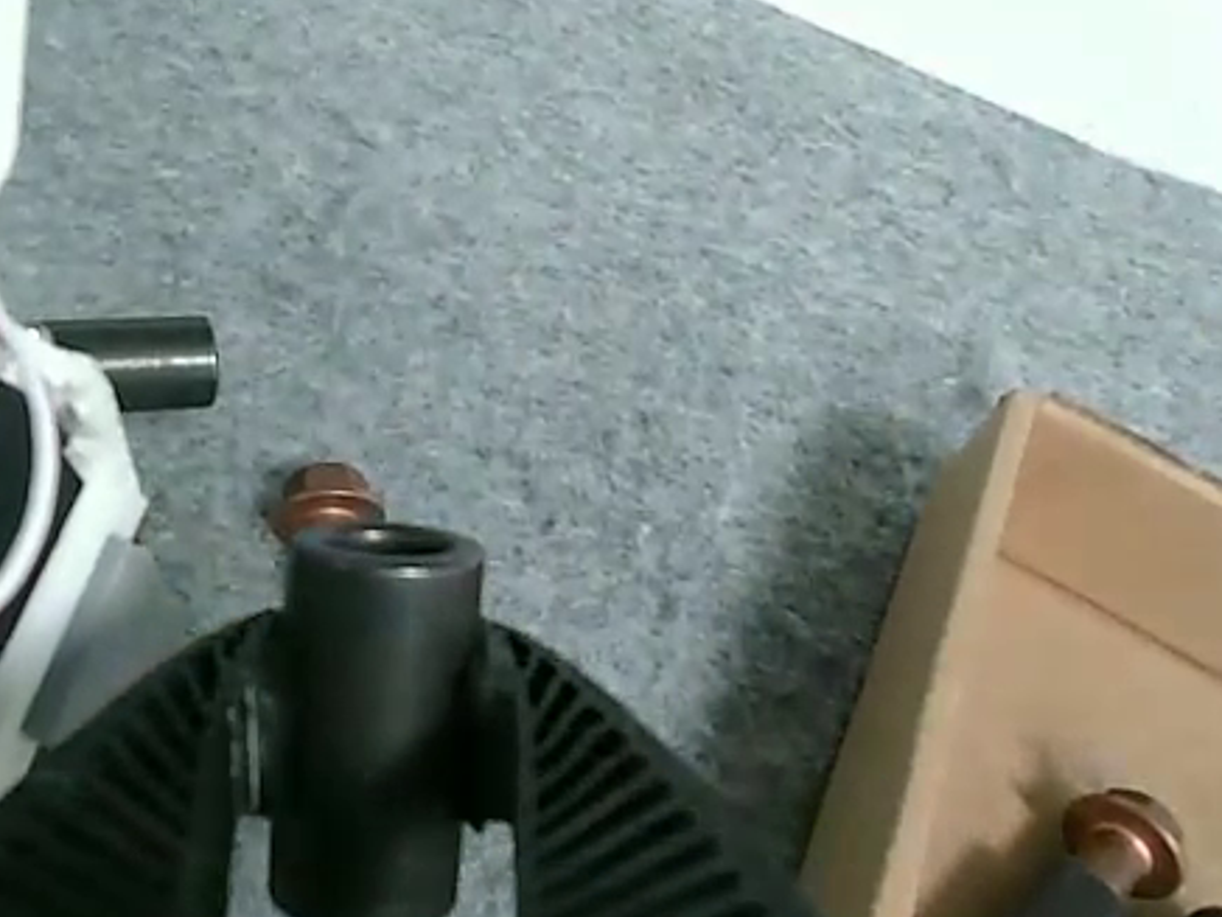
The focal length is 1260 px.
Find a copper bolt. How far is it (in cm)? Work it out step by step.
Location: (326, 492)
Edges: (269, 510), (370, 486)
Span in pixels = √((370 − 269)² + (510 − 486)²) = 104 px
Real span ≈ 1.9 cm
Depth = focal length × real span ÷ span in pixels = 1260 × 1.9 ÷ 104 = 23.0 cm
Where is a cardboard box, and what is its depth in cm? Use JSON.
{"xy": [1097, 612], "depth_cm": 27.5}
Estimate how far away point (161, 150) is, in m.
0.295
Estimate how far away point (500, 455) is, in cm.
26.2
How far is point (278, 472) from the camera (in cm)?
24.4
